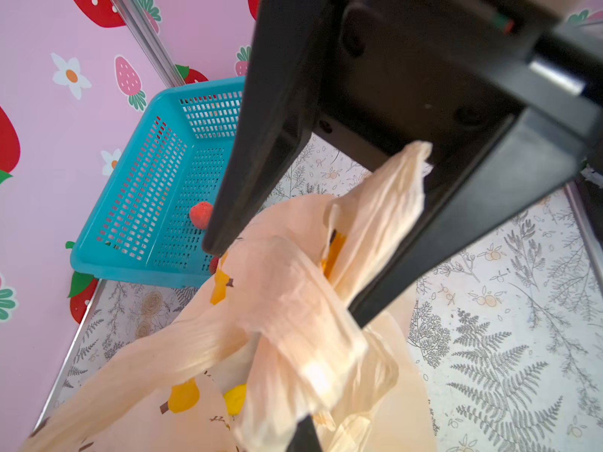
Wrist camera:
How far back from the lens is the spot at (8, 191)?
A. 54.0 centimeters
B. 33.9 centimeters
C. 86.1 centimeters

B

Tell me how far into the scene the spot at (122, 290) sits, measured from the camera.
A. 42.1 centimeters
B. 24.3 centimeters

A

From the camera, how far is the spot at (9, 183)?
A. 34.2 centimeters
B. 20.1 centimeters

A

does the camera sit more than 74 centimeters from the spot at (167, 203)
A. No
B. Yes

A

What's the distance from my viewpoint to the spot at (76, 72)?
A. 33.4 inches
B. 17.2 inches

B

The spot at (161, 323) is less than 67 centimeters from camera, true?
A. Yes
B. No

A

